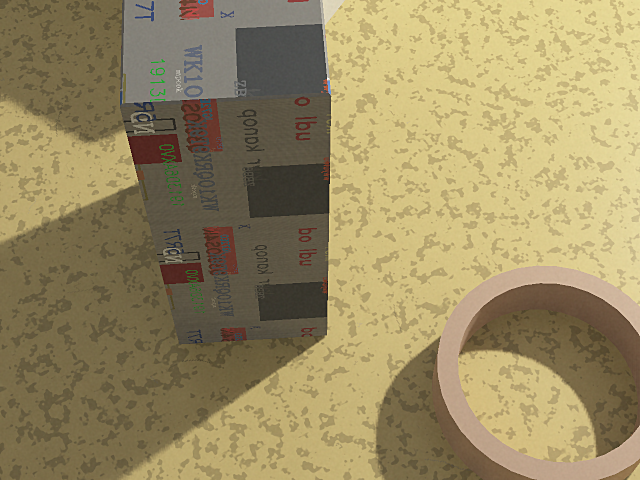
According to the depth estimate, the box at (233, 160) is 14 inches from the camera.
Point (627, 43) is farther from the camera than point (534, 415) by 4 inches.
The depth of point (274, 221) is 16 inches.
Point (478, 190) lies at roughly 20 inches from the camera.
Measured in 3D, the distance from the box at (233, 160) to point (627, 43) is 11 inches.
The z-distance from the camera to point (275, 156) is 14 inches.
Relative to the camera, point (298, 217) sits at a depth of 16 inches.
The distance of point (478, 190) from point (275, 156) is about 7 inches.
